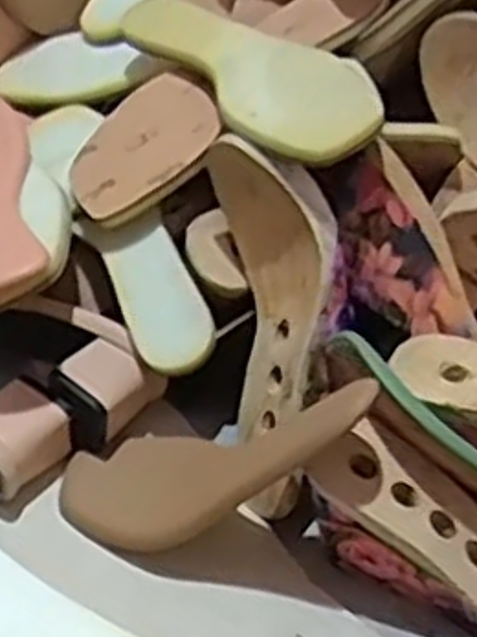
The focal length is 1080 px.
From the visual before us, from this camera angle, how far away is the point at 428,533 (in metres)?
0.592

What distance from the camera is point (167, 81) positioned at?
769 mm

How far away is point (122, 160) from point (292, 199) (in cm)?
13.7

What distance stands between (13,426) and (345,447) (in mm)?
207

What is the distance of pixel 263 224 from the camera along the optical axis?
0.690 metres

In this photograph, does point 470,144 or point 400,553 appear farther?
point 470,144

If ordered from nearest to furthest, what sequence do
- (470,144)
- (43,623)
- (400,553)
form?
(43,623) < (400,553) < (470,144)

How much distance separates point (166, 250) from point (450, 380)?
8.21 inches

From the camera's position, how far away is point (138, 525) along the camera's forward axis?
0.651 m

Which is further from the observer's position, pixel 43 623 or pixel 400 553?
pixel 400 553

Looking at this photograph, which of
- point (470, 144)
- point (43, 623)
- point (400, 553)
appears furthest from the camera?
point (470, 144)

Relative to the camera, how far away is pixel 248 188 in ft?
2.240

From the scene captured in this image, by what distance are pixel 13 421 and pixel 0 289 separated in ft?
0.271

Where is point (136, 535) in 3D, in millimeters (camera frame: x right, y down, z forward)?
(-62, 132, 649)

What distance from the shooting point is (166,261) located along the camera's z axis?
2.358ft

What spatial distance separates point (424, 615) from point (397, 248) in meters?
0.226

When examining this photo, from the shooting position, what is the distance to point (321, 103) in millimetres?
670

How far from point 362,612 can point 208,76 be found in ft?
1.184

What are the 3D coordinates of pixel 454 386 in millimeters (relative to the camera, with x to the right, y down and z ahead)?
(125, 40, 625)

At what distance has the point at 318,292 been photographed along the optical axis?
0.660 metres

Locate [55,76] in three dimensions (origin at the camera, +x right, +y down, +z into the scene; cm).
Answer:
(-13.6, -17.8, 83.8)

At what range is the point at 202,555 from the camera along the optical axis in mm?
650
